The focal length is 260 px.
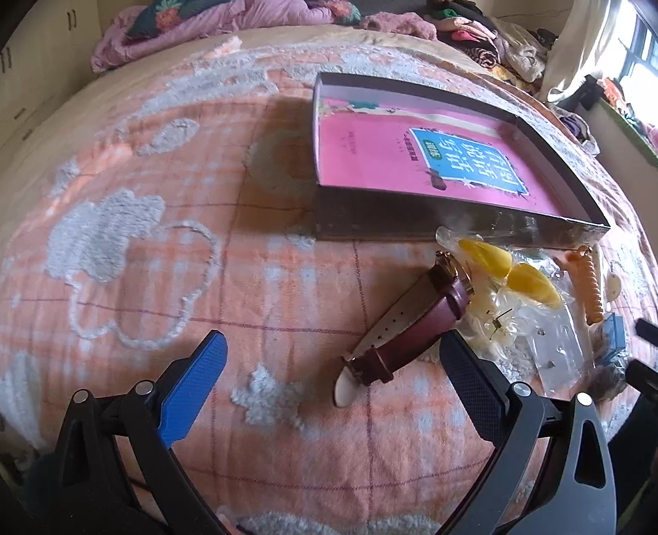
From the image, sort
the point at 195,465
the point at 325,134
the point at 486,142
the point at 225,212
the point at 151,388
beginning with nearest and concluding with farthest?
1. the point at 151,388
2. the point at 195,465
3. the point at 225,212
4. the point at 325,134
5. the point at 486,142

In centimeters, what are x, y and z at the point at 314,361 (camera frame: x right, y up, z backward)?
(-0.7, -4.6, -12.1)

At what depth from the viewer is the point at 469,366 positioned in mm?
82

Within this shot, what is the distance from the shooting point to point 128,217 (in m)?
0.157

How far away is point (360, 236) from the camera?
0.503 ft

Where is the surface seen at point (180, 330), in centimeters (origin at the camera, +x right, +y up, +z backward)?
(-8.0, -3.4, -12.2)

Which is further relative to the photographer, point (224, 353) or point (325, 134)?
point (325, 134)

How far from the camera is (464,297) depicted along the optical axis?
0.375ft

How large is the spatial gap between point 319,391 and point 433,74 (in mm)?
624

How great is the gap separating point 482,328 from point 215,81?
46.6 centimetres

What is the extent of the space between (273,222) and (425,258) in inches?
3.83

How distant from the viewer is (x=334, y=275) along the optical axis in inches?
5.67

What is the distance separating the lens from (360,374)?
0.106m

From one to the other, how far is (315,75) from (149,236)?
347 mm

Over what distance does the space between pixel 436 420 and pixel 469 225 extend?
116 mm

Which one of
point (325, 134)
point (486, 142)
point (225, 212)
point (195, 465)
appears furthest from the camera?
point (486, 142)

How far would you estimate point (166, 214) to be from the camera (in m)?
0.159

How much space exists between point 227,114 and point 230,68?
9.62 inches

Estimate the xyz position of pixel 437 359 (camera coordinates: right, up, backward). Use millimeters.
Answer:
(58, -49, -126)

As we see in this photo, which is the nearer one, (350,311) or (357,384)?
(357,384)

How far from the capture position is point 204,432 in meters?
0.099

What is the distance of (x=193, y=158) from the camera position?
7.72 inches

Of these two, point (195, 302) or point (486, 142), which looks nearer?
point (195, 302)
